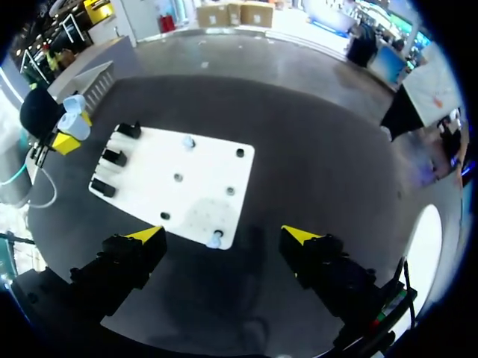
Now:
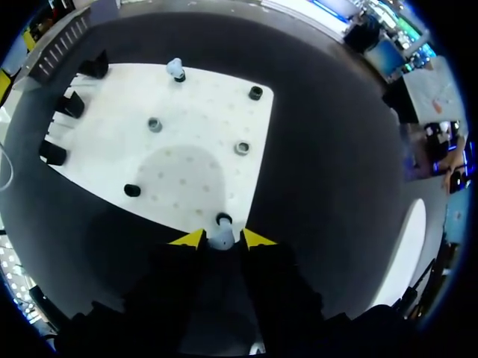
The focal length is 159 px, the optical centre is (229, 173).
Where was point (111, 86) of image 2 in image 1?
[145, 146]
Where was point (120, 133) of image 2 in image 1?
[156, 181]
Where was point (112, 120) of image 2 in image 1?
[149, 171]
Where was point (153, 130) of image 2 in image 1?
[177, 181]
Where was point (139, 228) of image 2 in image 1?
[167, 239]
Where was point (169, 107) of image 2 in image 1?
[186, 166]
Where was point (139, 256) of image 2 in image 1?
[165, 257]
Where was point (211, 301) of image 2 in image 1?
[210, 291]
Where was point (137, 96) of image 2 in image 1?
[165, 156]
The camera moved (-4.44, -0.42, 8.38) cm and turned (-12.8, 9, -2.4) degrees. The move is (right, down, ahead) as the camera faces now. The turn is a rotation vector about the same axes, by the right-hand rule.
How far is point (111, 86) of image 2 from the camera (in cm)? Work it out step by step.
Same point in image 1: (145, 146)
Lens distortion: too large to triangulate
Depth ≈ 12.7 cm
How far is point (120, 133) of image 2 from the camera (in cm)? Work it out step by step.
Same point in image 1: (156, 181)
Lens distortion: too large to triangulate
Depth ≈ 12.3 cm
